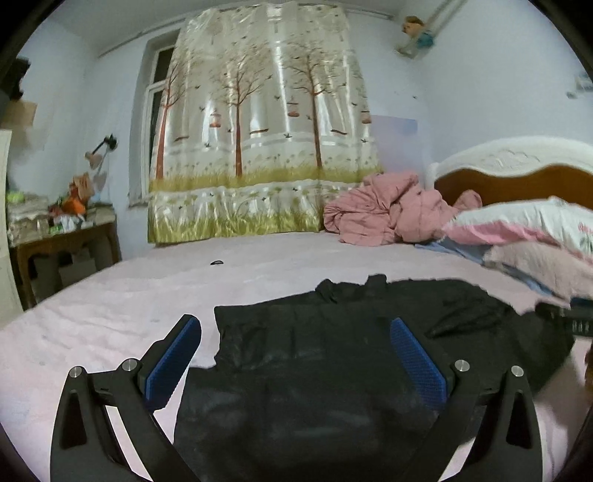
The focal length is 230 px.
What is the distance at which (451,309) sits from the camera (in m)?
0.322

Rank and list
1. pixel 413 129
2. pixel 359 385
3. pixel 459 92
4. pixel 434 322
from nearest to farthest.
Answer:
pixel 359 385 < pixel 434 322 < pixel 459 92 < pixel 413 129

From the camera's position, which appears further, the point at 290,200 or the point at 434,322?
the point at 290,200

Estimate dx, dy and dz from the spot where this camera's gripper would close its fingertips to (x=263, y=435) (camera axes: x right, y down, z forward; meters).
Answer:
(-0.028, 0.130, 0.021)

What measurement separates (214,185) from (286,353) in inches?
49.85

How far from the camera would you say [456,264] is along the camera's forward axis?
0.662 meters

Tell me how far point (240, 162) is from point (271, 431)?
4.695 feet

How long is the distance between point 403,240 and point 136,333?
1.070 meters

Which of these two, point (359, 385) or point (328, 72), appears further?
point (328, 72)

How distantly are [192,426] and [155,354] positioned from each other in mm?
140

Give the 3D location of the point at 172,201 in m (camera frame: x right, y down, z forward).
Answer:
(-0.760, -0.299, 1.230)

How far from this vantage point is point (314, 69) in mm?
1217

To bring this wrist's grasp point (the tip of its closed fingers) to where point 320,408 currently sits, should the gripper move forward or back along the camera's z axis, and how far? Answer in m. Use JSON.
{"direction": "forward", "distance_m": 0.065}

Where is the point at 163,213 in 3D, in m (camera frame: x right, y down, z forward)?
(-0.817, -0.225, 1.222)

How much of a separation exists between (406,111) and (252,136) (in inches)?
45.63

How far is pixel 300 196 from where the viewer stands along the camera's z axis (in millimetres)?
1333

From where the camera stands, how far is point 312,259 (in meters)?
0.858

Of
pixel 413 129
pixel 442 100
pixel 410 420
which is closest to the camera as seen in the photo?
pixel 410 420

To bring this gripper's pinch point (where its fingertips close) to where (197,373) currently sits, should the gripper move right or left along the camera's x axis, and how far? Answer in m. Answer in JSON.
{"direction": "left", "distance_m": 0.112}

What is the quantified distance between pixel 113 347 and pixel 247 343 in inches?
10.89

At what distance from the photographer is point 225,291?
0.595 m

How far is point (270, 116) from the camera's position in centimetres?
123.2

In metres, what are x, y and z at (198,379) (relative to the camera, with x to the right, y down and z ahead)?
(-0.108, 0.142, 0.204)

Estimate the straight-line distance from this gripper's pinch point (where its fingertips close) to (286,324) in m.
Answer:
0.267

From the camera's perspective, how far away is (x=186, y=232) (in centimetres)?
130.6

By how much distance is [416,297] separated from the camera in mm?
424
